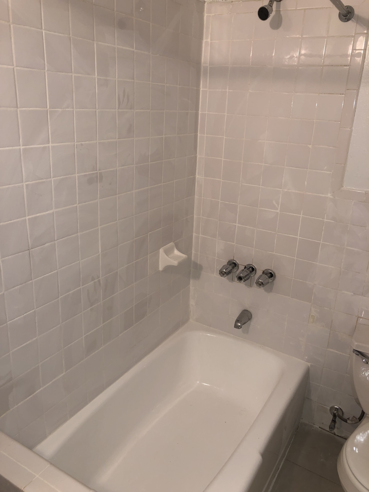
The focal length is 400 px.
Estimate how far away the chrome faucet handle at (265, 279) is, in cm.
201.8
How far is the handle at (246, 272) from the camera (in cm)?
206.9
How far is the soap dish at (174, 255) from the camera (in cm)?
201.7
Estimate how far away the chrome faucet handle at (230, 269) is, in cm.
212.1
